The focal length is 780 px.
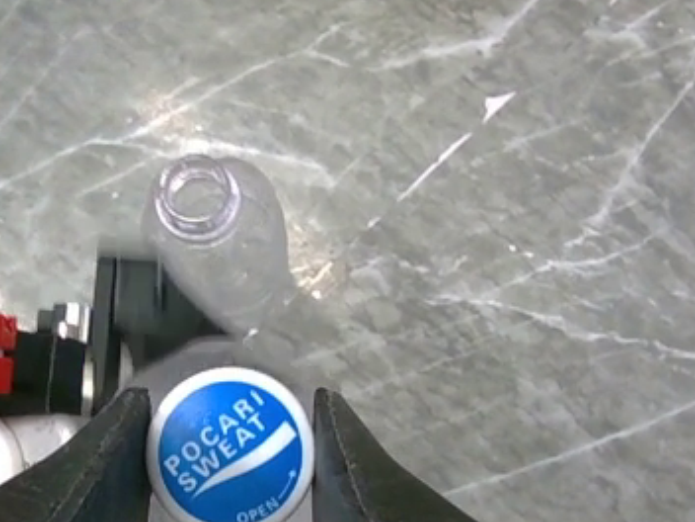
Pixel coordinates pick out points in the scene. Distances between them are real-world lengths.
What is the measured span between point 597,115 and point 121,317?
384 mm

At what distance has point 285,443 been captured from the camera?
0.418ft

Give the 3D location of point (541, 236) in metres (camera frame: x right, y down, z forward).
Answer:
(0.116, -0.014, 0.486)

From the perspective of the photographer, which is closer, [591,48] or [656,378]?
[656,378]

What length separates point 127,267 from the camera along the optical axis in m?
0.204

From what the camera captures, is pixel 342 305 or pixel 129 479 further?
pixel 342 305

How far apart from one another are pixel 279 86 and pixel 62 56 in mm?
145

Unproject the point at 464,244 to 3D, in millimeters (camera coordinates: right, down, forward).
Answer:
(70, -9, 484)

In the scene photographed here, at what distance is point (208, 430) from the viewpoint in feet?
0.412

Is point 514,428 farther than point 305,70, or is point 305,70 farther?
point 305,70

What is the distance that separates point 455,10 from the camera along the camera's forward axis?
1.674ft

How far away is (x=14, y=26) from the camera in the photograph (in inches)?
19.79

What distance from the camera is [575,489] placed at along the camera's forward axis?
18.12 inches

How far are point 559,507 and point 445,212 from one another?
18.6 centimetres

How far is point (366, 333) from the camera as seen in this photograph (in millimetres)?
473

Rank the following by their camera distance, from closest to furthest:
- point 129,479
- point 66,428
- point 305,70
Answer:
1. point 129,479
2. point 66,428
3. point 305,70

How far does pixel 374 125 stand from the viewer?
0.496 m

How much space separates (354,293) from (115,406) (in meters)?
0.352

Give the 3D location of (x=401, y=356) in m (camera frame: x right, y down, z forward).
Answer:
(0.032, 0.058, 0.471)

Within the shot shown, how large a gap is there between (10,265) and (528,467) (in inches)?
13.42

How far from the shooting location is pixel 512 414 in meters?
0.467

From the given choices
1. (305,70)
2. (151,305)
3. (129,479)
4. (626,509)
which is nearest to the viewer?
(129,479)

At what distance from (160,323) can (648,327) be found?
0.355 meters
